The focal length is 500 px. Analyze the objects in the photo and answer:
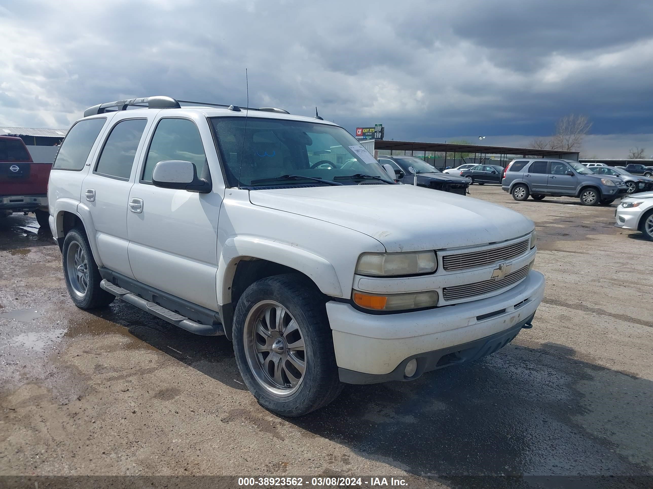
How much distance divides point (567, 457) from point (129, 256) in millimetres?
3427

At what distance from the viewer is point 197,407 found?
3182mm

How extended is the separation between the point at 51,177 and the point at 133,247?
2169 millimetres

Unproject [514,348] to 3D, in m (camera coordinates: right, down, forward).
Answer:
(1.64, 0.91, 4.32)

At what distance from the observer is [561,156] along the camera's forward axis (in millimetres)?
57250

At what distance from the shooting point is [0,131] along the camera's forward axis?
167ft

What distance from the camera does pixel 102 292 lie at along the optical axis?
4973 millimetres

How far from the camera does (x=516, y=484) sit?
97.7 inches

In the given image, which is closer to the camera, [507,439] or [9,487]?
[9,487]

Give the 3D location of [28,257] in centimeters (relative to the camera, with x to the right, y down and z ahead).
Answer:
(-478, 20, 795)

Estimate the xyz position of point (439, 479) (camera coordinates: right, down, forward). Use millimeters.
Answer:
(574, 1189, 2504)

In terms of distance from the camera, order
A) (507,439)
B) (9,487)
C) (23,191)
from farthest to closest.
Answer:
1. (23,191)
2. (507,439)
3. (9,487)

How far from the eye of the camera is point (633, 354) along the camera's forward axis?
4.23m

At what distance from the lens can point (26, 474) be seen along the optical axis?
2.48m

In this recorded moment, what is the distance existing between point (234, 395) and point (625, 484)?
2.30 meters

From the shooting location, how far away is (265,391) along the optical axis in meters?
3.12

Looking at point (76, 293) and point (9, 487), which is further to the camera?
point (76, 293)

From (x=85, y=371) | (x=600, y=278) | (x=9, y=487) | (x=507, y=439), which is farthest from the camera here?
(x=600, y=278)

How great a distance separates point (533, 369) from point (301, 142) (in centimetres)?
255

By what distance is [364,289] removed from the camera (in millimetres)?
2508

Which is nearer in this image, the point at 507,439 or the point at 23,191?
the point at 507,439

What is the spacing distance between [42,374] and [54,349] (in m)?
0.52

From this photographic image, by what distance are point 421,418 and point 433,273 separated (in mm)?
1057
